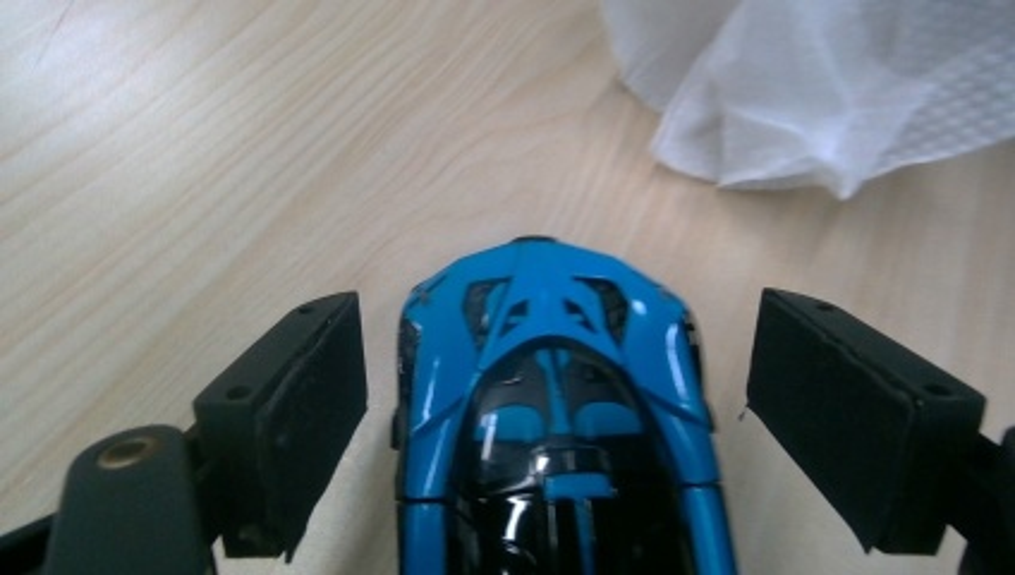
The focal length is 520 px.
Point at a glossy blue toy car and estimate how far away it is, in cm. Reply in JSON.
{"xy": [558, 480], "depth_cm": 9.1}
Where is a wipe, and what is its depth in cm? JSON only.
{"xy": [815, 92], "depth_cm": 14.6}
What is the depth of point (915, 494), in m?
0.063
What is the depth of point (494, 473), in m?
0.095
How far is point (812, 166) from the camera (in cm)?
14.7
